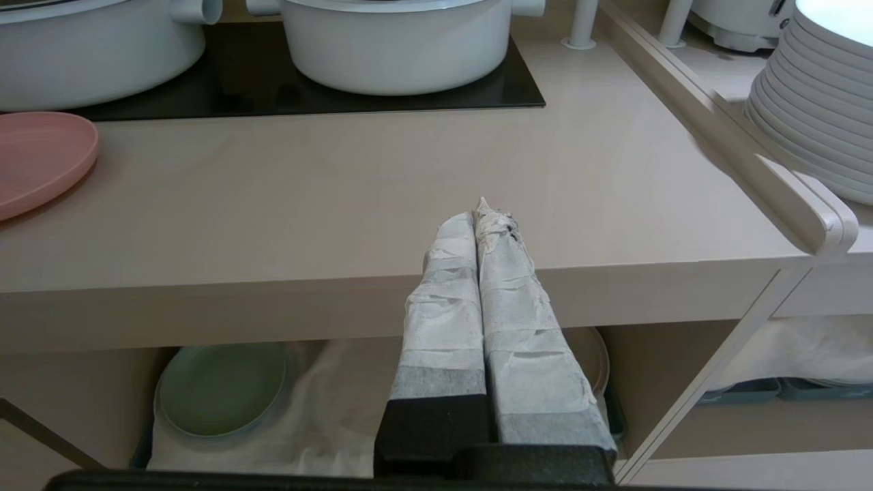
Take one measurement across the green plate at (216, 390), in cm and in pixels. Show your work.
True span: about 18.4 cm
Endpoints: (158, 393), (282, 388)
Span in the image = sqrt((282 - 158)^2 + (393 - 388)^2) = 124 px
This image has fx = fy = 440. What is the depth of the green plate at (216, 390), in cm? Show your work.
Distance from the camera = focal length * true span / span in the image = 440 * 18.4 / 124 = 65.3 cm
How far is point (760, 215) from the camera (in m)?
0.38
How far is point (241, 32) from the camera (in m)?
0.70
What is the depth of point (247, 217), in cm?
38.6
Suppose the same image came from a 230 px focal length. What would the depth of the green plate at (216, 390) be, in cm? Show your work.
Distance from the camera = focal length * true span / span in the image = 230 * 18.4 / 124 = 34.1 cm
